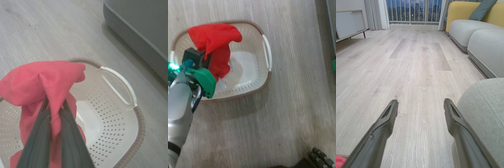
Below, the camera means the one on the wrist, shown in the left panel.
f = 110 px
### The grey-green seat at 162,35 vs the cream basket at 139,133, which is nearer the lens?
the cream basket

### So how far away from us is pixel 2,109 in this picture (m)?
around 0.209 meters

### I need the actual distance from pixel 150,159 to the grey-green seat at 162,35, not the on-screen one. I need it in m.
around 0.394 meters

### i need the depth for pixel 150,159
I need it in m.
around 0.409 meters

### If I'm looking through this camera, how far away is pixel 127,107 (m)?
around 0.291 meters

